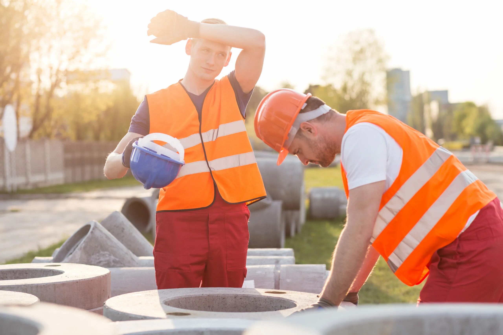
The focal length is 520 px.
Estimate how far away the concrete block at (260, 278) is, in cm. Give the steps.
Edges: (245, 278), (278, 278)
Actual size ≈ 29.3 cm
Size in the image = 278 - 245 = 33 px
Distance from the camera = focal length × actual size / size in the image = 520 × 29.3 / 33 = 461.7 cm
